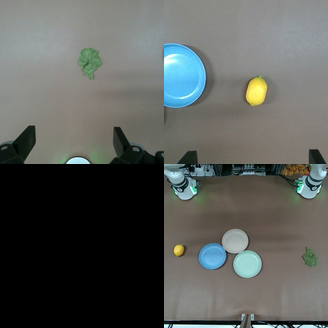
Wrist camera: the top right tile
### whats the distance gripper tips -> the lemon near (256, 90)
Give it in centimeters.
38.2 cm.

